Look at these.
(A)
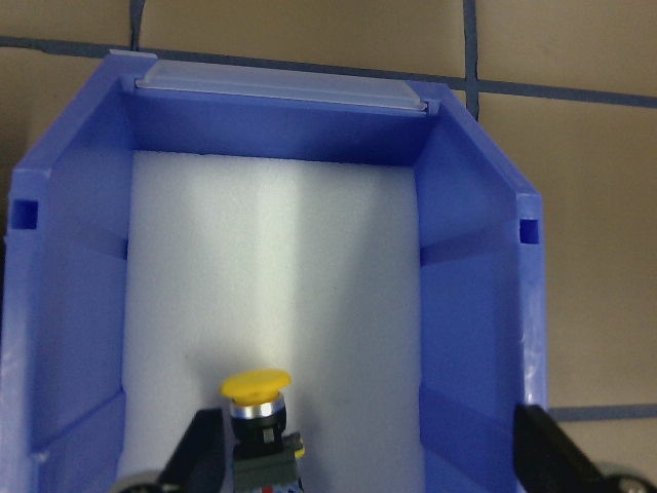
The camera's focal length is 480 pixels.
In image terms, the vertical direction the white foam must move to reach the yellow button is down.
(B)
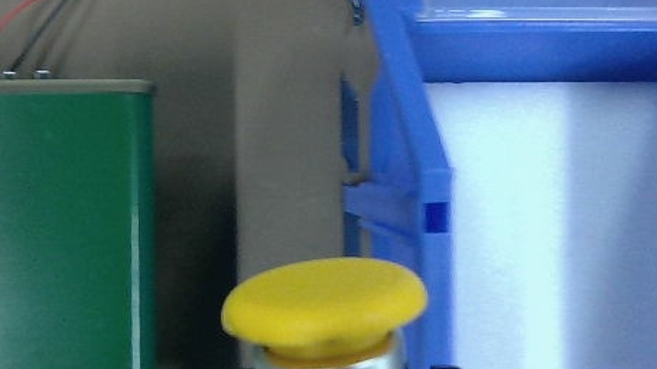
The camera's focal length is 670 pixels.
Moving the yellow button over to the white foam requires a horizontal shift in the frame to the right.
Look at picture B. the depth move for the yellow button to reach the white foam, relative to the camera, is farther
